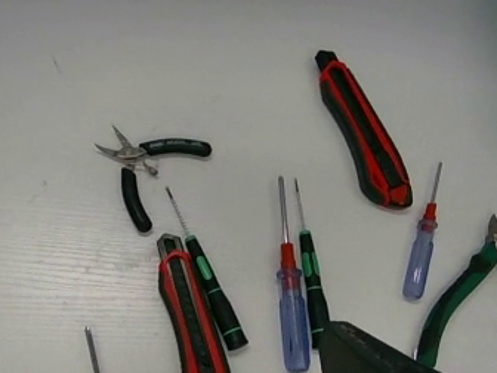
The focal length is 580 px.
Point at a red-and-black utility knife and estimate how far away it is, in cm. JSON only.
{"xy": [380, 175], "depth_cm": 48.3}
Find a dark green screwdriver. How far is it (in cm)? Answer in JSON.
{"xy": [318, 313], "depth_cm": 45.5}
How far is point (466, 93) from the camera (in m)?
0.528
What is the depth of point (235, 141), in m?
0.503
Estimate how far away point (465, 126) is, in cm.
51.9
